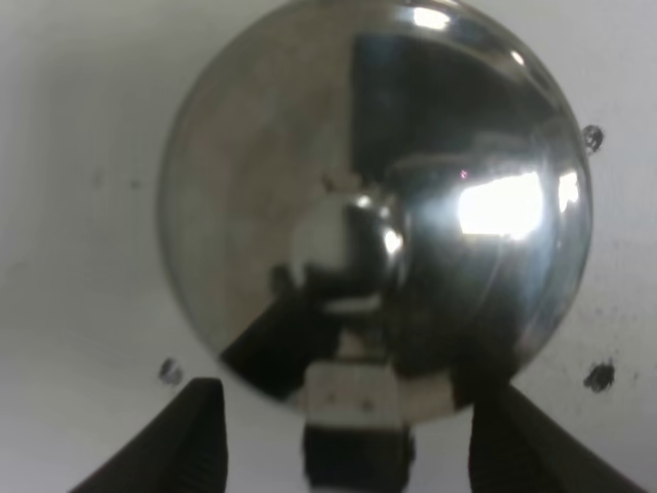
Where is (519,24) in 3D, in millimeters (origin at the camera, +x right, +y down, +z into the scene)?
(52, -63, 176)

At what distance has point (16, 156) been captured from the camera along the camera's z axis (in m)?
0.212

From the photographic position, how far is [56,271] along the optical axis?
21.9 cm

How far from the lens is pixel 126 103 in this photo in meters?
0.202

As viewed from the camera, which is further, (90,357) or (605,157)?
(90,357)

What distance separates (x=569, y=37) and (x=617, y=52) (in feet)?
0.045

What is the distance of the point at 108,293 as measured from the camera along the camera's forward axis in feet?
0.713

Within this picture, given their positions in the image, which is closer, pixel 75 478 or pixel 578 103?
pixel 578 103

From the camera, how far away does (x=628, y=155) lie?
7.04 inches

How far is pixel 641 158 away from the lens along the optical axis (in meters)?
0.179

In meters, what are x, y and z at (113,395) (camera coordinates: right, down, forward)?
(-0.079, 0.052, 0.226)

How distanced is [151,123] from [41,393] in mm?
110

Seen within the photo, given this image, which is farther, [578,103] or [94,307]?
[94,307]

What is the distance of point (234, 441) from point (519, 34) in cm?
16.2

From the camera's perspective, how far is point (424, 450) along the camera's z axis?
0.688ft

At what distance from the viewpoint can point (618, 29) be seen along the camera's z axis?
0.566ft

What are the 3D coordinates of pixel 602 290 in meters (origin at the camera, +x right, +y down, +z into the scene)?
(0.080, 0.012, 0.188)

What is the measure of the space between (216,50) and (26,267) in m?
0.102

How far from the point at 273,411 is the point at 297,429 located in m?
0.011

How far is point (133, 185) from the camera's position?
0.207m

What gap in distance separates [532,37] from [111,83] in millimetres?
129
